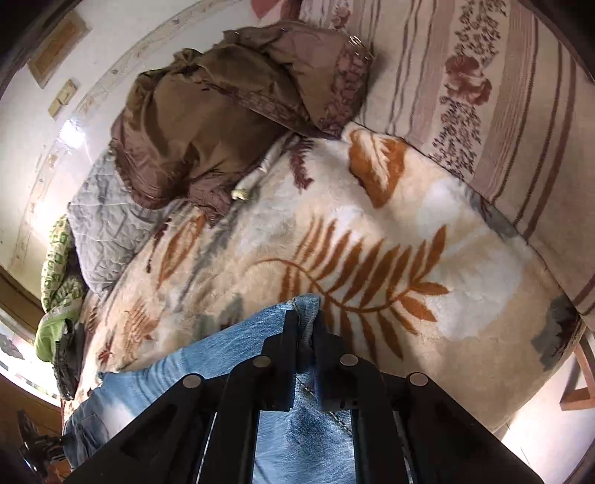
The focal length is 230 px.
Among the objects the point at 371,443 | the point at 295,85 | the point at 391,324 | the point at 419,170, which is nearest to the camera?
the point at 371,443

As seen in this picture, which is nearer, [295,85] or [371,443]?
[371,443]

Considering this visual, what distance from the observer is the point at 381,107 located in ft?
0.785

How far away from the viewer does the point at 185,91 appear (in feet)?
0.952

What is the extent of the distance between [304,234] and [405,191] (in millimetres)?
113

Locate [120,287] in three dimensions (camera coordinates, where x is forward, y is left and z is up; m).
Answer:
(0.452, 0.471, -0.085)

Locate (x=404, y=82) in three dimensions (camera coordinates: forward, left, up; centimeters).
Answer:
(18.6, -11.6, 19.6)

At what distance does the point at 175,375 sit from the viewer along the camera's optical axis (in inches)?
7.08

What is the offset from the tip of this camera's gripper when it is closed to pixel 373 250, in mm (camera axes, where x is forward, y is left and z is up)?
(45, -55, 40)

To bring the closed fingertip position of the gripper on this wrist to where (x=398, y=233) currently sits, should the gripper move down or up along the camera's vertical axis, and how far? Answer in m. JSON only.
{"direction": "up", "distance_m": 0.054}

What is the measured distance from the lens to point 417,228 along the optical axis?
0.174m

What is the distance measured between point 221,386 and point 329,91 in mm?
338

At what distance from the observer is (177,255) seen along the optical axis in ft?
1.229

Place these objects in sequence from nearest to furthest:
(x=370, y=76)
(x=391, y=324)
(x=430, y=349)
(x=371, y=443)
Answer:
(x=371, y=443), (x=430, y=349), (x=391, y=324), (x=370, y=76)

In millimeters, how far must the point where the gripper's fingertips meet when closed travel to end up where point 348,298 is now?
58

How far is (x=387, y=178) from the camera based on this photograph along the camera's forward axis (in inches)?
8.85

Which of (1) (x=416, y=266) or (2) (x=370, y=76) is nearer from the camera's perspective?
(1) (x=416, y=266)

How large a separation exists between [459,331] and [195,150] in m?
0.397

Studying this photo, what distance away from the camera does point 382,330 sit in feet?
0.489

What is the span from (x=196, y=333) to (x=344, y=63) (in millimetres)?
362

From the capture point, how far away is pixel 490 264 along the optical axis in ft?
0.403

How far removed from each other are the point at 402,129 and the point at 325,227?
0.502 ft

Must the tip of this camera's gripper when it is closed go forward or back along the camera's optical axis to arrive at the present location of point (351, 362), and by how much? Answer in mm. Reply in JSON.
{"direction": "back", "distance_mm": 52}

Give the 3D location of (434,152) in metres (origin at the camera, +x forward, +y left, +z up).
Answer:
(0.186, -0.134, 0.103)

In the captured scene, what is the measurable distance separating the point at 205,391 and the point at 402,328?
0.419ft

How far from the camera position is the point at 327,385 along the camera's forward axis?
73 millimetres

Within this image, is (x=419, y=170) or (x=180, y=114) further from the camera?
(x=180, y=114)
